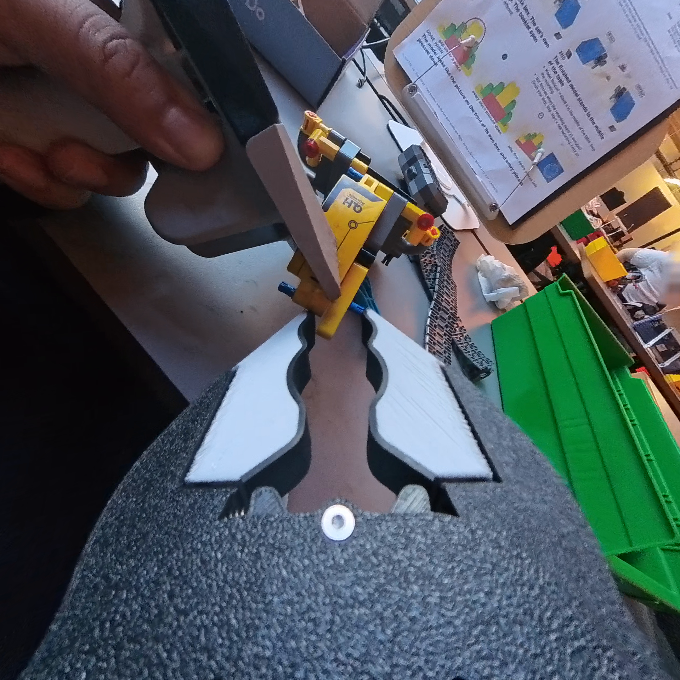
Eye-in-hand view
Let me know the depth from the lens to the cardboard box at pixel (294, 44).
300 mm

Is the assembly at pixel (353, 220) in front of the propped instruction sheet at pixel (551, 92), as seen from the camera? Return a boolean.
true

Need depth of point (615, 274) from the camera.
1628 mm

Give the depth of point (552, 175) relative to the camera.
394 mm

